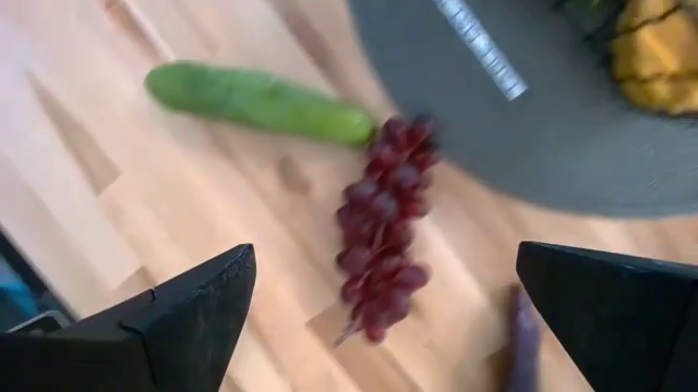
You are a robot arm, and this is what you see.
So is the grapes @ <382, 240> further from the camera than 10 cm, would you say?
Yes.
What is the distance between the point at <158, 114> and the grapes @ <382, 240>, measured point to point, in centimeters?
20.5
How far does the camera sit from the point at <371, 200>, in centimeters?
22.8
I want to know how far the point at <55, 253> is from the camera. Answer in centimeters.
31.6
need distance the point at <268, 281> to the point at <431, 271>
Answer in centimeters.
13.2
Assess if the point at <268, 281> is at a larger distance from the camera than the point at <634, 121>.
Yes.
